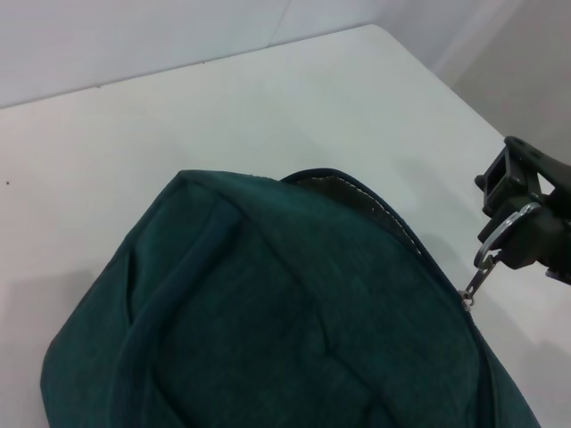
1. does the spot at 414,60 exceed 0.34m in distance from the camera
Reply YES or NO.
YES
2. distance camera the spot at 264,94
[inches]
23in
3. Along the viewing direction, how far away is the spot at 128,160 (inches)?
18in
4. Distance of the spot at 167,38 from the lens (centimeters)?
50cm
